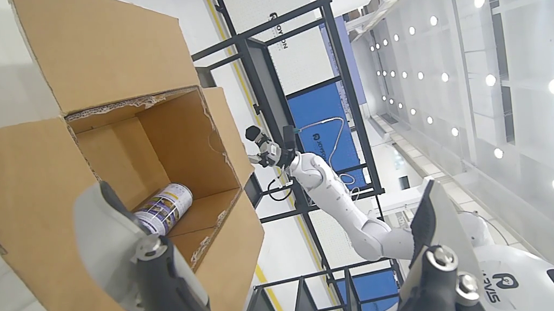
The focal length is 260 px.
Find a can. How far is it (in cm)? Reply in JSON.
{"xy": [167, 206], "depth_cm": 46.0}
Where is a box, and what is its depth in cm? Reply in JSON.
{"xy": [138, 125], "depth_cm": 52.0}
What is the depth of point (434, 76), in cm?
553.7
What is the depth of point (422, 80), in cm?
591.2
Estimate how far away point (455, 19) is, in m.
4.47
